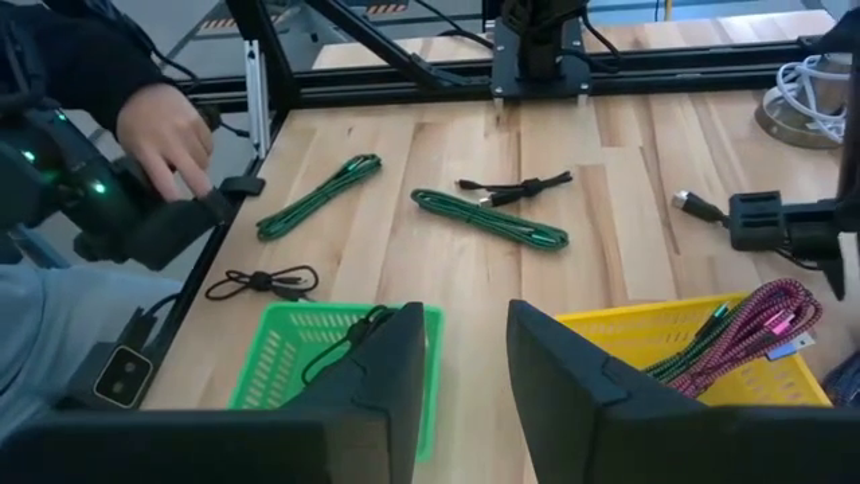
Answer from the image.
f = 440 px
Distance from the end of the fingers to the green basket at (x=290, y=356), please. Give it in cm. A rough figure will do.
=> ~31cm
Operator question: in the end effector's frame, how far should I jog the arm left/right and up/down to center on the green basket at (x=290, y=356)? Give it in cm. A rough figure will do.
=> 13cm left / 17cm down
